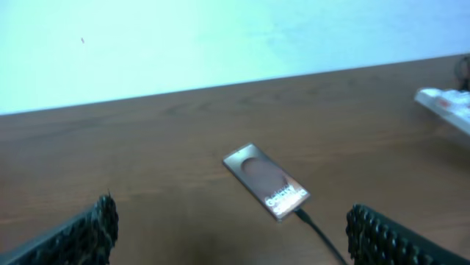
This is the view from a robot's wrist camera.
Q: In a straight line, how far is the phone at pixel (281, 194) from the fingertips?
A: About 321 mm.
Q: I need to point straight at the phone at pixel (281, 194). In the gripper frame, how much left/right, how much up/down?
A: Right by 75 mm and down by 196 mm.
